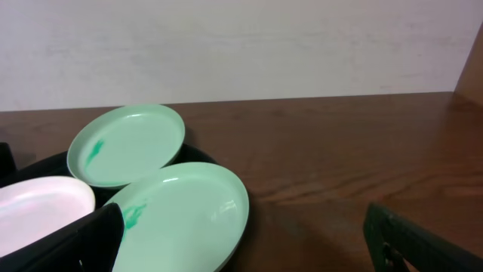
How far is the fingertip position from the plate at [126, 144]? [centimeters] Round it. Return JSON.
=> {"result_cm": 38}
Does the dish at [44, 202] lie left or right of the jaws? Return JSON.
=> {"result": "left"}
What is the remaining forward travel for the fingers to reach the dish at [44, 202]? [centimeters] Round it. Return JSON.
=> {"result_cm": 19}
